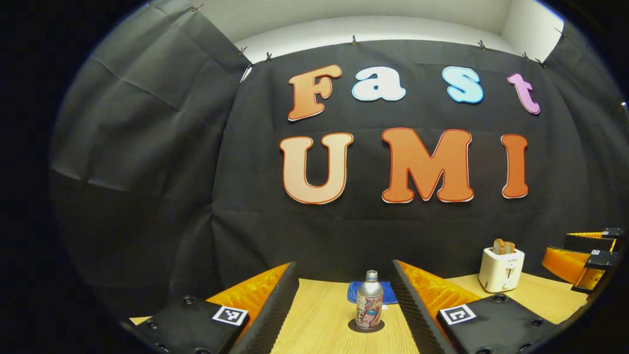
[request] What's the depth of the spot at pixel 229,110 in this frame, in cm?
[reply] 94.5
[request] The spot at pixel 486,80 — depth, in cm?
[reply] 55.8
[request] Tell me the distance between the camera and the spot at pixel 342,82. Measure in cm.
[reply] 83.7
